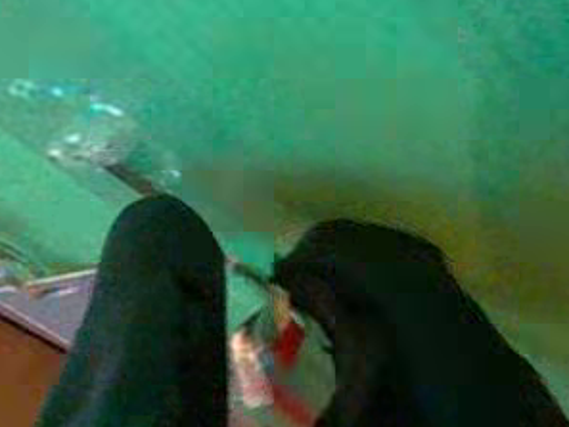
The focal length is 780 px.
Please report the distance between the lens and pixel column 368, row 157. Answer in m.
About 0.08 m.
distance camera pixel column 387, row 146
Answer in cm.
It's about 8 cm away.
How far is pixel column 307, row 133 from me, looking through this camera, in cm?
The depth is 8 cm.
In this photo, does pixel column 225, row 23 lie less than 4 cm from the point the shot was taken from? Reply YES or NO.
NO
